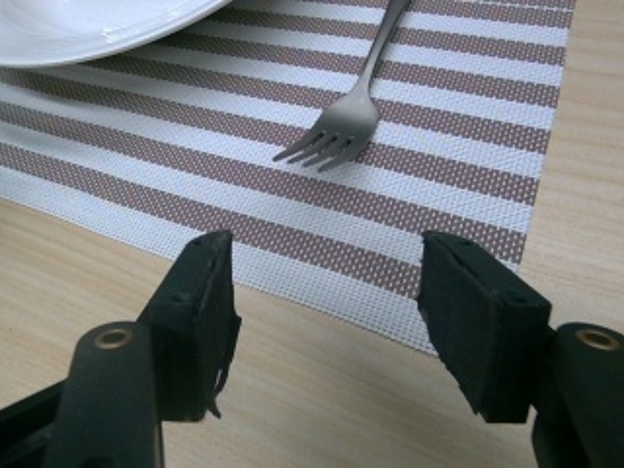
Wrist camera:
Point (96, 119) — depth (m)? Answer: approximately 0.196 m
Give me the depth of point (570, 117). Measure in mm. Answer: approximately 163 mm
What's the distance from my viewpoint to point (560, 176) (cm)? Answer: approximately 15.2 cm
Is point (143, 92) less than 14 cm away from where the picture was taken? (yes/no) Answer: no
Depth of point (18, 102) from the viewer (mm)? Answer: approximately 211 mm
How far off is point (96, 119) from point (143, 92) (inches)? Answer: approximately 1.0 in
